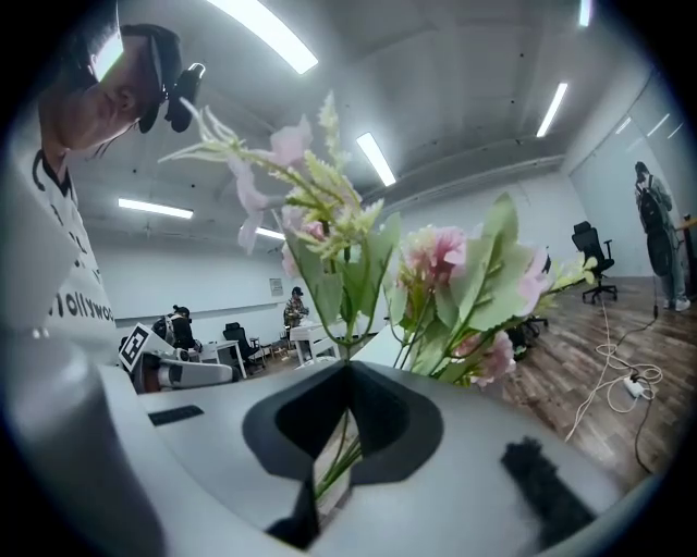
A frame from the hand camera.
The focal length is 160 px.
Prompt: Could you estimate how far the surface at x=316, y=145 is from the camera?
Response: 2.32m

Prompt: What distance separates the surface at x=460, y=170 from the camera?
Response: 3.09m

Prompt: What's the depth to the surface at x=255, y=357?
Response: 3.54m

